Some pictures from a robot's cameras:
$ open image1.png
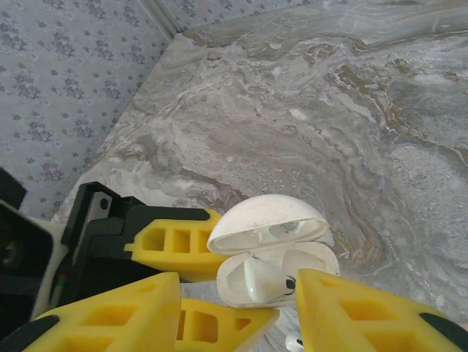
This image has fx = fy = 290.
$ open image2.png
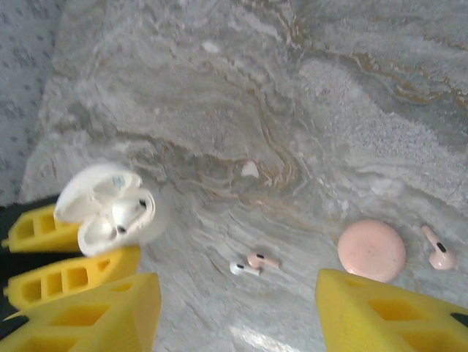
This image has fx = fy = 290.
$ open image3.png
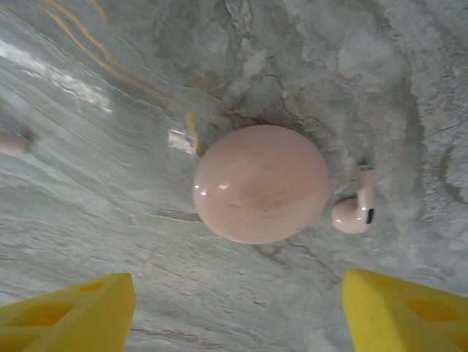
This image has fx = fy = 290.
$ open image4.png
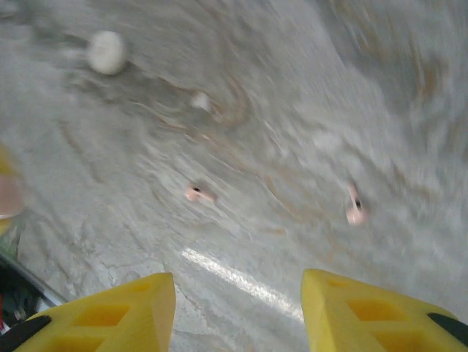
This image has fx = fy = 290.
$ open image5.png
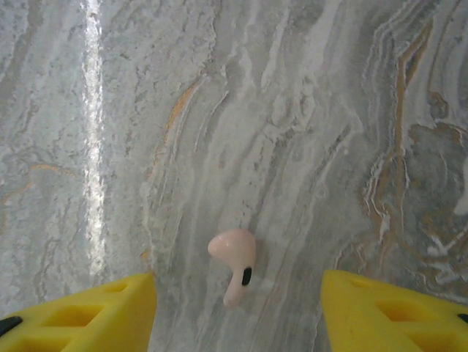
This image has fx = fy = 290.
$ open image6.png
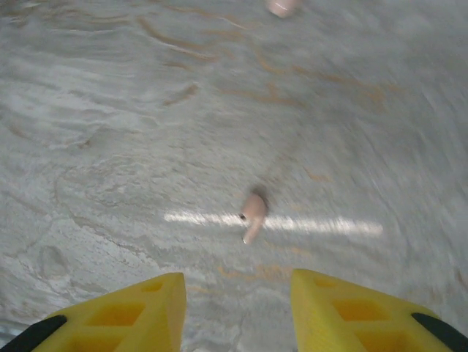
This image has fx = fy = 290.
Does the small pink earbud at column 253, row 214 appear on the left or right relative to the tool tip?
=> right
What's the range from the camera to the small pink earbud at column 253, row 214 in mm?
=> 169
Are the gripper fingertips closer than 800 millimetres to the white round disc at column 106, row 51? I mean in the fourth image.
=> yes
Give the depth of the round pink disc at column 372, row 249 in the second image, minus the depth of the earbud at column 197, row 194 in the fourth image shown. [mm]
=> -67
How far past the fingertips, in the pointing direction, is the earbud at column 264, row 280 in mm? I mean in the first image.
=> 5
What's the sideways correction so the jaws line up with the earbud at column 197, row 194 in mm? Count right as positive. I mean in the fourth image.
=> -38
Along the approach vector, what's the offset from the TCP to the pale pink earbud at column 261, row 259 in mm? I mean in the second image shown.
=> 145
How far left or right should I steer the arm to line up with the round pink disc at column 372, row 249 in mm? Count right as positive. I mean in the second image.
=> 106
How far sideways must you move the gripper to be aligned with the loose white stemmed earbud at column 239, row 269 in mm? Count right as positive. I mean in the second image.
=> 5
